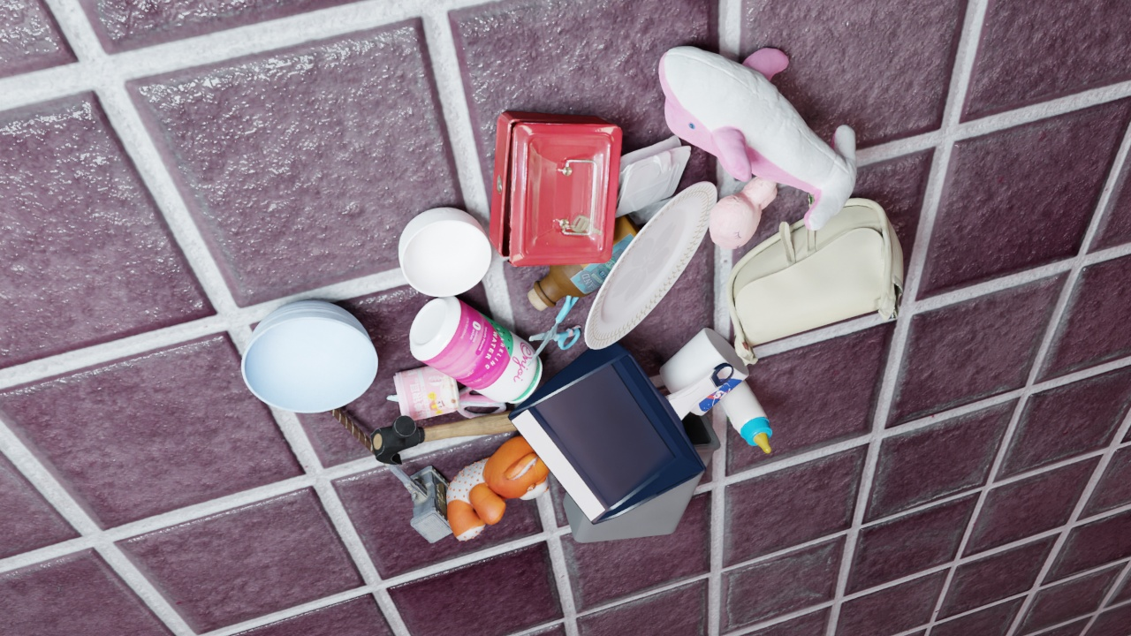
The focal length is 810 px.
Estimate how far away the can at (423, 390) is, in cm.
106.2
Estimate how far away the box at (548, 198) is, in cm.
88.1
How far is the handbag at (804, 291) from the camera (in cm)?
103.8
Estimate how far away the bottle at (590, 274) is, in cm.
99.3
